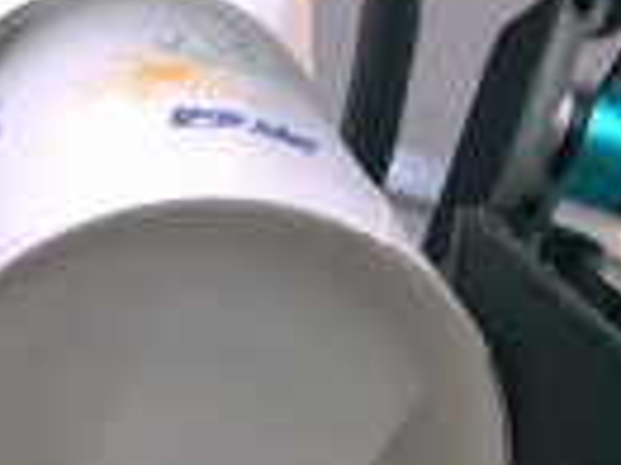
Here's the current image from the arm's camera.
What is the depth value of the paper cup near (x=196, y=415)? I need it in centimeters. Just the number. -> 8.4
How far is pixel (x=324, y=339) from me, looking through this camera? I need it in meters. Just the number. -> 0.084
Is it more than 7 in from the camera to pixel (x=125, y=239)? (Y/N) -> N
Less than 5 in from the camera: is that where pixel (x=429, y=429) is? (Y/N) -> Y
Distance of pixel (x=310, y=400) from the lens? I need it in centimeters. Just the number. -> 8.6
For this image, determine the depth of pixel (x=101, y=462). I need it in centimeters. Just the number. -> 8.3
